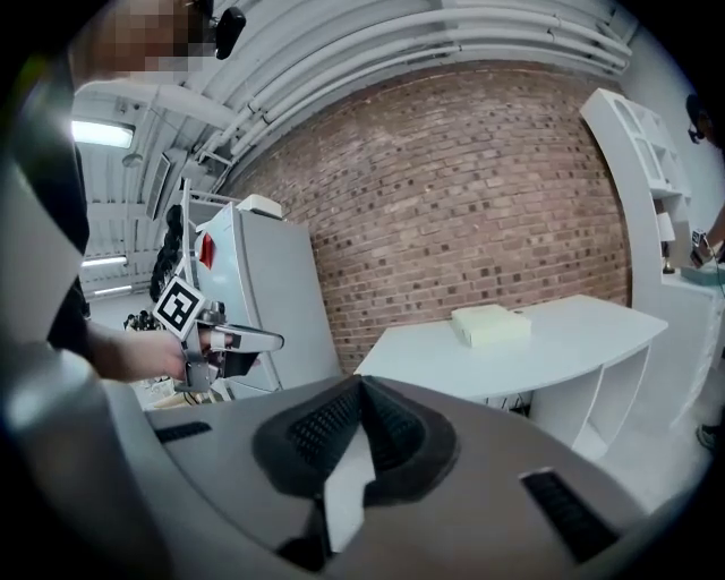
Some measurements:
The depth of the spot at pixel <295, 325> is 837 millimeters.
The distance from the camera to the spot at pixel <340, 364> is 1197 millimeters.
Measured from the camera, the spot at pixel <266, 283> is 716 millimeters away.
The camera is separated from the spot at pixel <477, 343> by 529 millimeters.
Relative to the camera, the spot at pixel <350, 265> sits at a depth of 1075 millimeters.
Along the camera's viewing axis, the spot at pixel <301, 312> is 906 millimeters out.
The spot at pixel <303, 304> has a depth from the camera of 927 millimeters.
